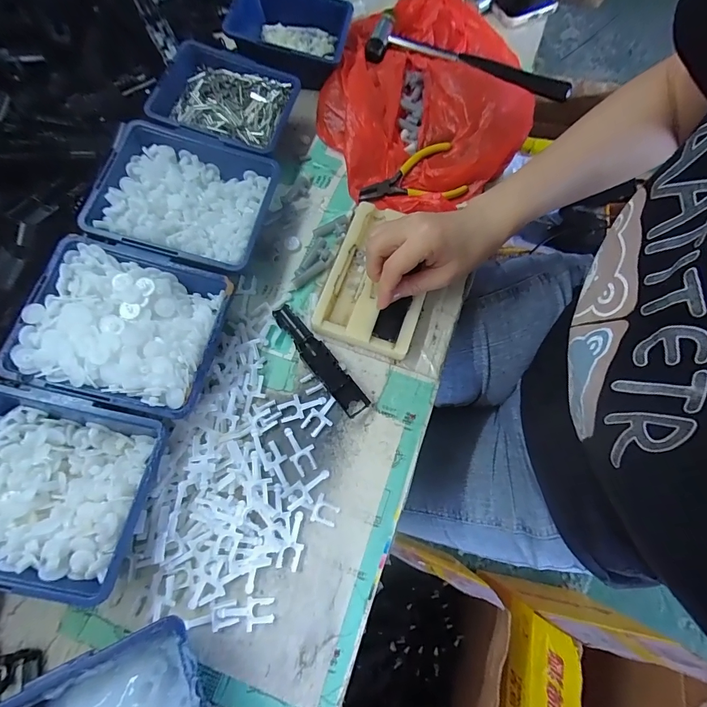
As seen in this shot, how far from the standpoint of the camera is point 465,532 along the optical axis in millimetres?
427

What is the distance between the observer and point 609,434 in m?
0.208

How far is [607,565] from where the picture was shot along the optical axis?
37.2cm

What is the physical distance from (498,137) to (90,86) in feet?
1.378

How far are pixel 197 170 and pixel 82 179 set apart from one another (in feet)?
0.323

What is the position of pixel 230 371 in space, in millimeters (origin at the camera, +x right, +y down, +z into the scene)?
(-106, 16, 330)

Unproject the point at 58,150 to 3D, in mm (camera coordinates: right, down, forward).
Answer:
(-260, -179, 339)

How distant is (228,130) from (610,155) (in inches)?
14.09

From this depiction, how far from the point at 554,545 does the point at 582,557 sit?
0.096ft

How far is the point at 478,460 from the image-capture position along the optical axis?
0.421 metres

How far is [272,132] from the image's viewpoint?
1.261 feet

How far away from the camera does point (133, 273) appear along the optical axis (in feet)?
1.019

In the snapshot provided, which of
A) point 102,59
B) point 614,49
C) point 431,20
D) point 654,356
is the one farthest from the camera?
point 614,49

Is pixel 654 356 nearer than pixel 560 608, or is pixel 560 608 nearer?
pixel 654 356

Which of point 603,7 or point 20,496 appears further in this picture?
point 603,7

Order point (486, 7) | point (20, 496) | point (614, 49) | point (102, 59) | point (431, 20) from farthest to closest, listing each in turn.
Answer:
point (614, 49)
point (486, 7)
point (431, 20)
point (102, 59)
point (20, 496)

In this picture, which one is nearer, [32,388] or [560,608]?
[32,388]

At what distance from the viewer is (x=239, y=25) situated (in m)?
0.430

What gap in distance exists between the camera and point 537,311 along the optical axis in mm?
401

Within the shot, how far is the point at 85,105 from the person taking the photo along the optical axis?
0.391m

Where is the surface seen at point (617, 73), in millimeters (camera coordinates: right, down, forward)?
(1080, -1143, 1562)

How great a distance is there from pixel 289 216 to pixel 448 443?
1.005ft

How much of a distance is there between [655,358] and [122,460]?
36.2 centimetres
